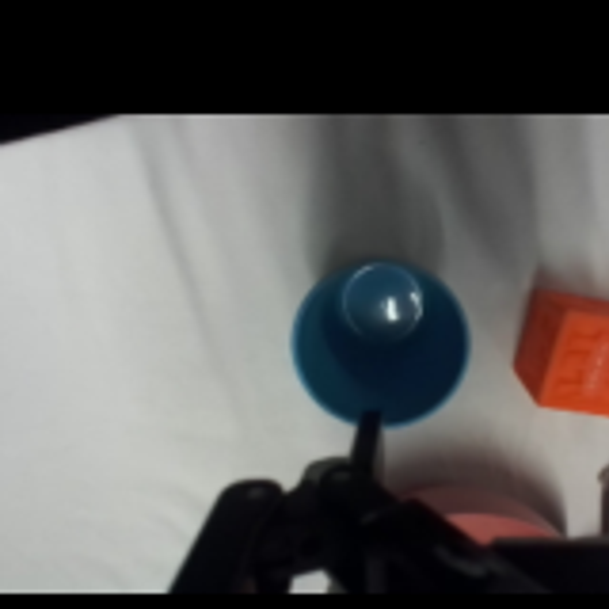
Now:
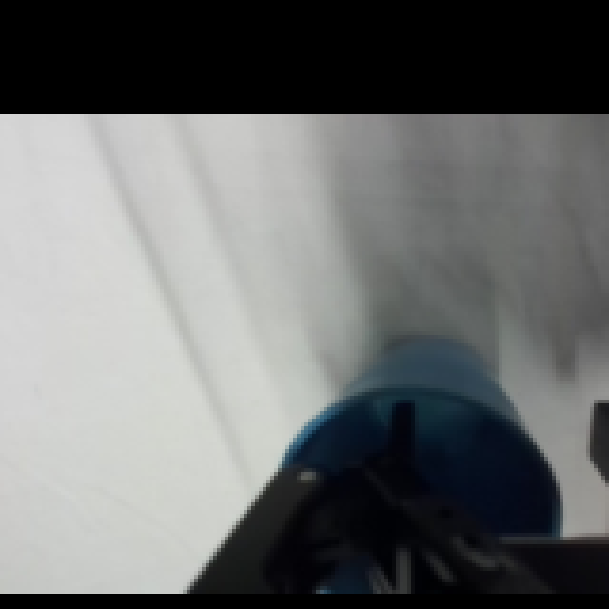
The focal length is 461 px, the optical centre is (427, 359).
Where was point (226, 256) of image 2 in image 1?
[44, 351]
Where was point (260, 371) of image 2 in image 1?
[73, 425]
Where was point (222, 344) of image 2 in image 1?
[43, 407]
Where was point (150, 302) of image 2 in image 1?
out of view
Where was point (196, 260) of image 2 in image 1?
[20, 352]
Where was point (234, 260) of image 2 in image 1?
[49, 353]
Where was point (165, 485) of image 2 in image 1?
[0, 503]
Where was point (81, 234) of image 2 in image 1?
out of view
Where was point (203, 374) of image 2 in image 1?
[29, 426]
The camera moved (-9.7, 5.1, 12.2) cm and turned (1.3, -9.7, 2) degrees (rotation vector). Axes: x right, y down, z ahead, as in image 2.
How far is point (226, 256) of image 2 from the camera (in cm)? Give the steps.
Match in image 1: (44, 351)
Lens distortion: small
Corrected for the turn = (44, 351) rotated by (-1.3, 9.7, -2) degrees = (161, 372)
Parallax in y = 372 - 256 = 116 px
Pixels from centre = 372 - 359 = 13 px
Depth = (focal length · move down - pixels from centre · move ahead) / parallax = (461 · 5.1 - 13 · 12.2) / 116 = (2351.1 - 158.6) / 116 = 2192.5 / 116 = 18.9 cm
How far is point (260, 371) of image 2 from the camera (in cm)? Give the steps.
Match in image 1: (73, 425)
Lens distortion: small
Corrected for the turn = (73, 425) rotated by (-1.3, 9.7, -2) degrees = (185, 438)
Parallax in x = 185 - 260 = -75 px
Pixels from centre = 185 - 427 = -242 px
Depth = (focal length · move right - pixels from centre · move ahead) / parallax = (461 · (-9.7) - (-242) · 12.2) / (-75) = (-4471.7 - (-2952.4)) / (-75) = -1519.3 / (-75) = 20.3 cm
